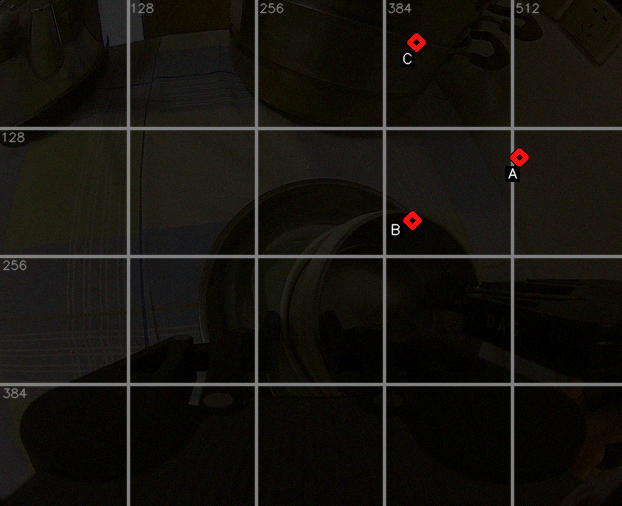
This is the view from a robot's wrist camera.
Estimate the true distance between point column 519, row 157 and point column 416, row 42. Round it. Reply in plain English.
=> About 26 centimeters apart.
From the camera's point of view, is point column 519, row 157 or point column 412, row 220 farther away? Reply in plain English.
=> Looks like point column 519, row 157.
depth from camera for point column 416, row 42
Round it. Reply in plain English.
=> Close to 19 centimeters.
